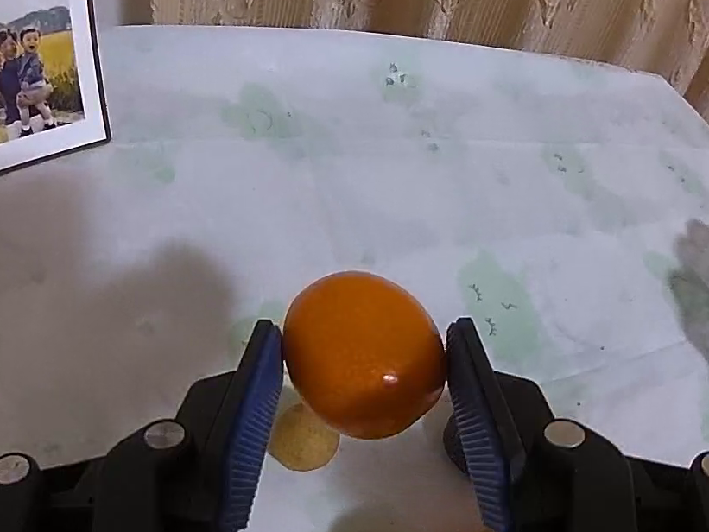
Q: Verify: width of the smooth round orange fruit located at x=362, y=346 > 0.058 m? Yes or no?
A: No.
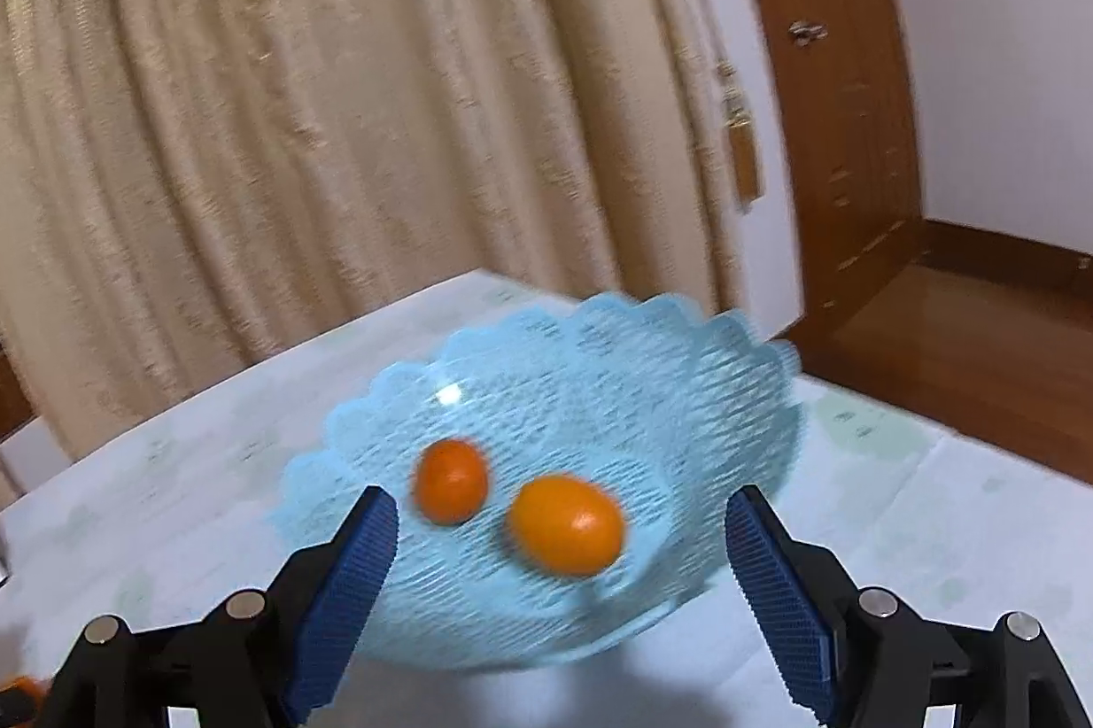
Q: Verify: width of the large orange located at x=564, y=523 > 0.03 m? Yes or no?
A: Yes.
